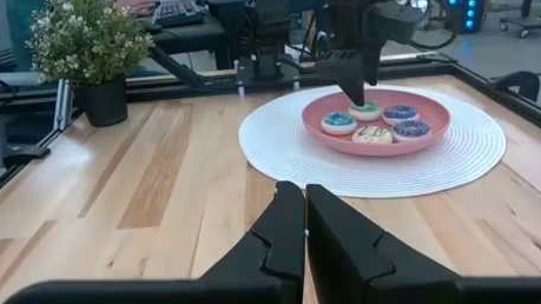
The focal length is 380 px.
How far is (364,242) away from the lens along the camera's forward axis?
0.072 metres

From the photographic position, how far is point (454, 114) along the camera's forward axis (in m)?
0.570

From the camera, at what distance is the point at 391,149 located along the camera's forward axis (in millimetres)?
453

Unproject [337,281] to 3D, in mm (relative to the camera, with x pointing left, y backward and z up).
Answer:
(-13, -74, -24)

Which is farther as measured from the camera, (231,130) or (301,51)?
(301,51)

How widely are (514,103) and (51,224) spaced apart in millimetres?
640

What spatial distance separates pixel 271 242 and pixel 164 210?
36.8cm

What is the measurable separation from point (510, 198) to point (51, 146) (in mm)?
612

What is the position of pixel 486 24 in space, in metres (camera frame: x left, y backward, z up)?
(-2.231, -3.919, 1.325)

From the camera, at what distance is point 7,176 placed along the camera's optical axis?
1.670 feet

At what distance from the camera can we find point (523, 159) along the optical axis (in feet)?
1.482

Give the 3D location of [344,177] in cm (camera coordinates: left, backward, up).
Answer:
(-8.5, -44.4, -2.9)

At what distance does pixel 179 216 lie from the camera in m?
0.406

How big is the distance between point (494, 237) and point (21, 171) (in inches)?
22.34

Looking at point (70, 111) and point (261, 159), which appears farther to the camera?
point (70, 111)

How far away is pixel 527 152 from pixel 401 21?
8.63 inches

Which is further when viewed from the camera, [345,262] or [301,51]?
[301,51]

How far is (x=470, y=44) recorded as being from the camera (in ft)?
11.432

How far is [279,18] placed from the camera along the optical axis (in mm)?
678

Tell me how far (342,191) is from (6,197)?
40.2 centimetres

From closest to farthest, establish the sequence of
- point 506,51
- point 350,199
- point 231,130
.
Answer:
point 350,199, point 231,130, point 506,51

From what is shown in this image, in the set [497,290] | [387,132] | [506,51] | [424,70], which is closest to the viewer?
[497,290]

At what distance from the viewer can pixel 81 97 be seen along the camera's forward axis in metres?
0.616
